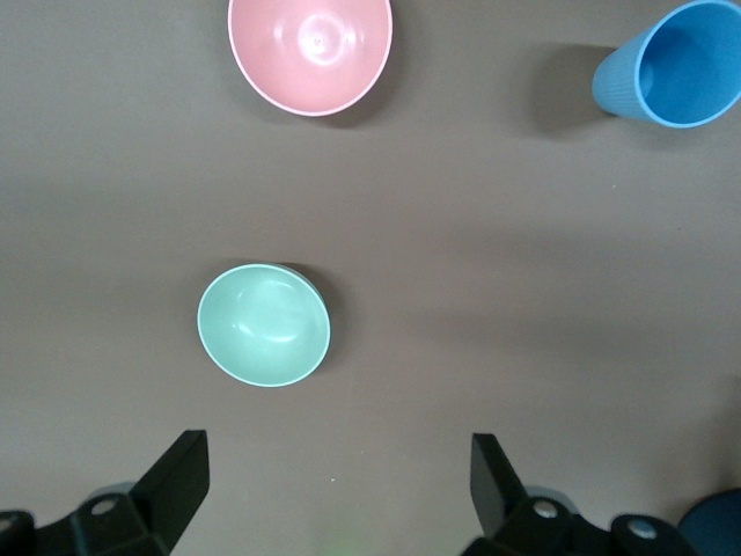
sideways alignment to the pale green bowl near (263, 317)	left by 4.2 in
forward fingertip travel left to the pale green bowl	13.1 in
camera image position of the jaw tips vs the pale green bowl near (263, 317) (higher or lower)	lower
